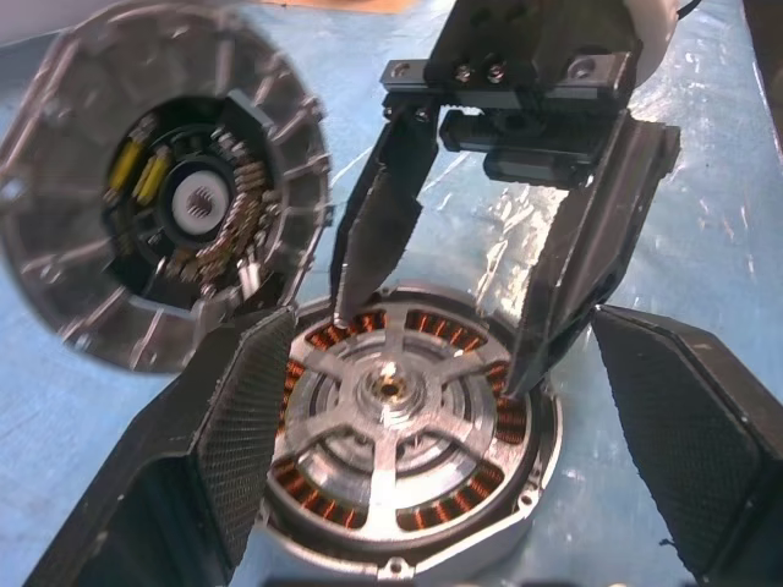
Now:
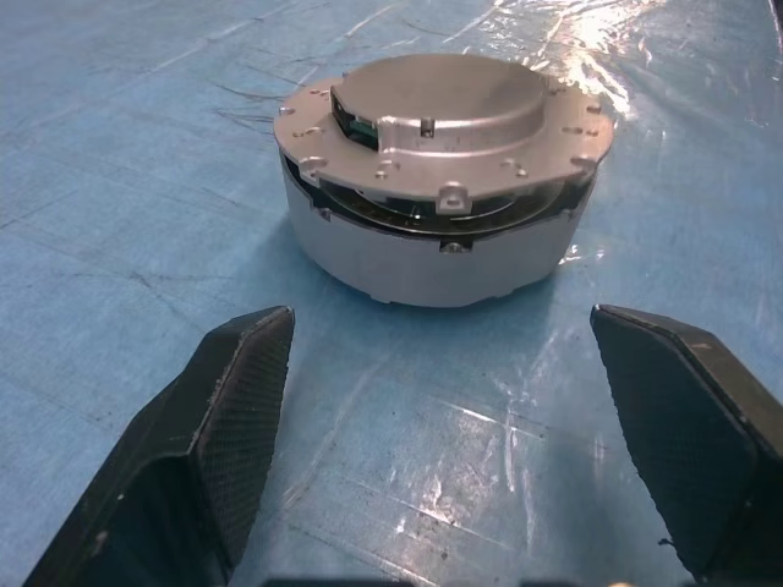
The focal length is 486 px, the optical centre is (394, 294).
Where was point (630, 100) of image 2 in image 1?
hidden
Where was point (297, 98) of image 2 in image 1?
hidden
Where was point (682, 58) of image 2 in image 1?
[673, 193]
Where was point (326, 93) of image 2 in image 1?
hidden
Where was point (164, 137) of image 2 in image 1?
hidden
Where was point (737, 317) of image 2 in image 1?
hidden
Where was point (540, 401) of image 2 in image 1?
out of view
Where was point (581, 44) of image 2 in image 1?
hidden
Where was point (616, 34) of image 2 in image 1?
hidden
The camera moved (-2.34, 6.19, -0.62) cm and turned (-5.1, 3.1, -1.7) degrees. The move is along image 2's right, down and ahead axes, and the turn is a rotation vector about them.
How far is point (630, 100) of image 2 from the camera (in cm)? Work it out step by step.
Match in image 1: hidden, so can't triangulate
Depth ≈ 24.3 cm
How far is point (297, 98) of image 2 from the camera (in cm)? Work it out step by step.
Match in image 1: hidden, so can't triangulate
Depth ≈ 14.1 cm
